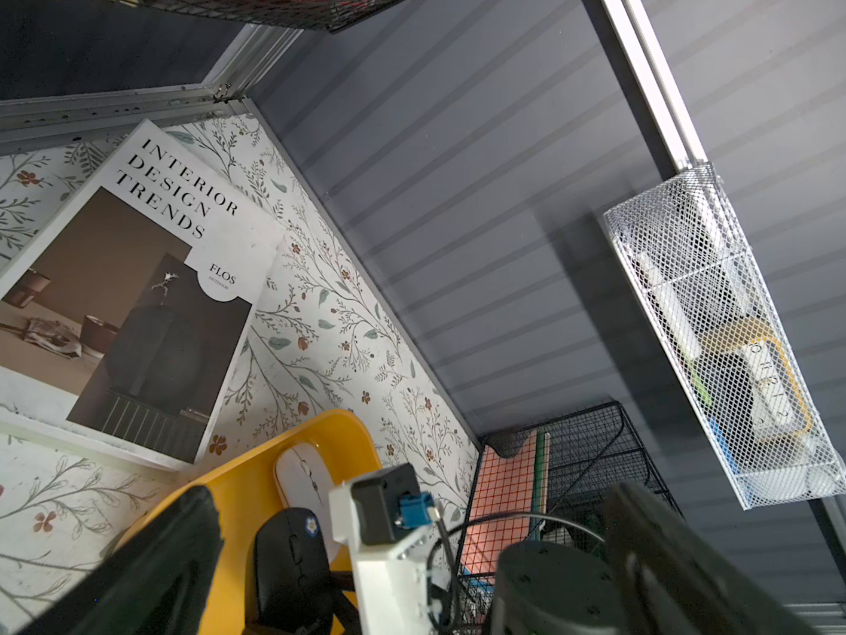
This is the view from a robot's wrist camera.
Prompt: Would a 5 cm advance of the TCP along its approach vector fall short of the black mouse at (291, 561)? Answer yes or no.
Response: yes

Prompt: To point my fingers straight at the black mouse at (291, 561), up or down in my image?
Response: down

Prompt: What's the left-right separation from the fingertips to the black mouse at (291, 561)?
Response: 8.0 cm left

